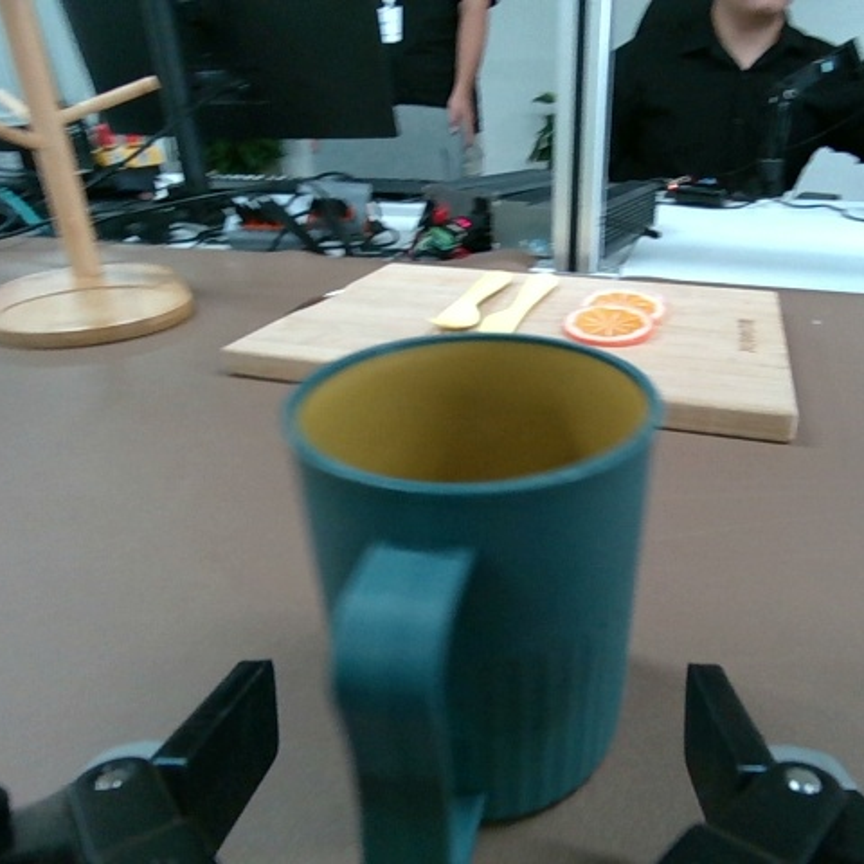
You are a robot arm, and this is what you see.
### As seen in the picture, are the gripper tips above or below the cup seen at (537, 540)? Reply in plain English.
In the picture, the gripper tips are below the cup seen at (537, 540).

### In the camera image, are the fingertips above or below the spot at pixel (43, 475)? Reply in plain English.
The fingertips appear below the spot at pixel (43, 475) in the camera image.

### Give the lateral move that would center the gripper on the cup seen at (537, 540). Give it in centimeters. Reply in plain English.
The horizontal offset in the image from the tool tip to the cup seen at (537, 540) is 1.3 cm right.

